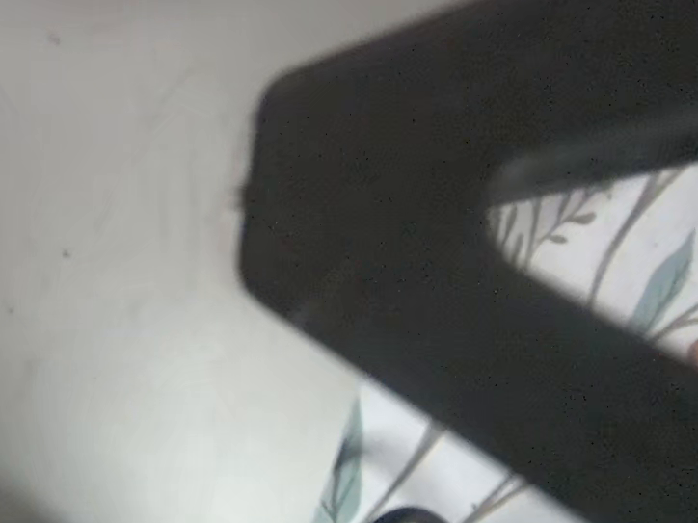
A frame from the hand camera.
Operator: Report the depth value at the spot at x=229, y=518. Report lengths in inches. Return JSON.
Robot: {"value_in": 3.9}
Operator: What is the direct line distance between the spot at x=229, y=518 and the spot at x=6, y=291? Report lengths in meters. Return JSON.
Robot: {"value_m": 0.048}
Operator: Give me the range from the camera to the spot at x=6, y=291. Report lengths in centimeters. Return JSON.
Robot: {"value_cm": 7.6}
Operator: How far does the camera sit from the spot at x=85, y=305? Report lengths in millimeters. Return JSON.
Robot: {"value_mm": 82}
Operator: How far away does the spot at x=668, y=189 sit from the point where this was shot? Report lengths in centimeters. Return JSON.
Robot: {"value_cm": 15.0}
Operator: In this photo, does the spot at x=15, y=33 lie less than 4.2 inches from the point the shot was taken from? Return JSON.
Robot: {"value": true}
